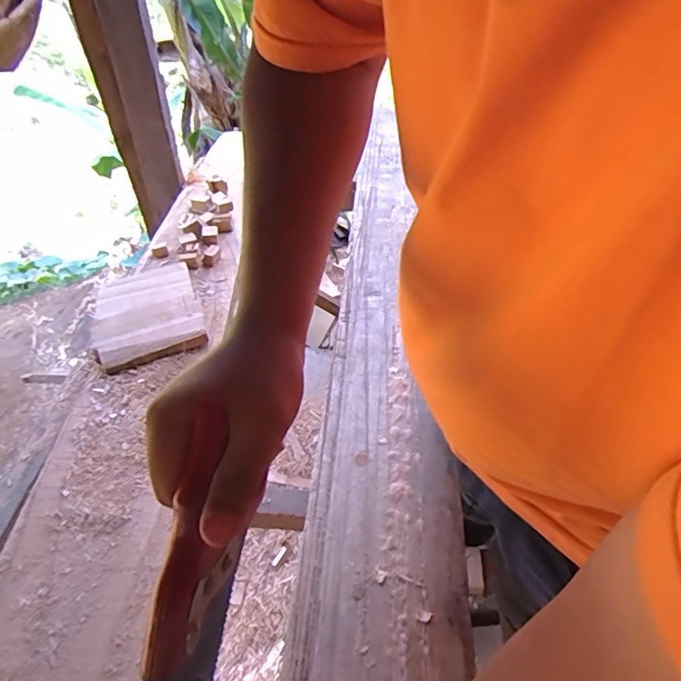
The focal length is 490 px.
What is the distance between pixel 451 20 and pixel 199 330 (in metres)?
0.556

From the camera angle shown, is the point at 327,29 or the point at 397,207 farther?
the point at 397,207

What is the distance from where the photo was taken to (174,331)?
67.9 centimetres

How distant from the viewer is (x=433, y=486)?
20.05 inches

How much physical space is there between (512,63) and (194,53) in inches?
83.01

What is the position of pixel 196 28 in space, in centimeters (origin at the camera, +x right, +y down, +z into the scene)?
(-54.1, -117.3, 186.2)

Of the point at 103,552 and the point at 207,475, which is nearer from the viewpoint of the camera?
the point at 207,475

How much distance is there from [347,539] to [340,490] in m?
0.052

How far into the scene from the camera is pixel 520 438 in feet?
0.850

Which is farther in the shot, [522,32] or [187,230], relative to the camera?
[187,230]

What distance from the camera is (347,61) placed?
1.038ft

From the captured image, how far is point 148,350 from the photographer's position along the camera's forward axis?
0.659 meters

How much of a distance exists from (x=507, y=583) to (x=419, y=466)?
0.138 m

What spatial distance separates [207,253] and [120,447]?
0.380m

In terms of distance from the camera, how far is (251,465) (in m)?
0.256

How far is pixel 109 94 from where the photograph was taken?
42.82 inches

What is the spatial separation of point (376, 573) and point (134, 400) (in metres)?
0.362

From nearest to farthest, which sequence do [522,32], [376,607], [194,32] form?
[522,32] → [376,607] → [194,32]

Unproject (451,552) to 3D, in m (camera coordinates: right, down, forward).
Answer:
(0.103, 0.198, 0.461)

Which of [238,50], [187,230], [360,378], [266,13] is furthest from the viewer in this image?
[238,50]

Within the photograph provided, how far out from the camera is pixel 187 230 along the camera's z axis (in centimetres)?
87.2

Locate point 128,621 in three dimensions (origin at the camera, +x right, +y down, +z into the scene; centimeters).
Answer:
(-18.6, 24.6, 43.3)

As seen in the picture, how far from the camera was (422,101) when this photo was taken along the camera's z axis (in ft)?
0.750
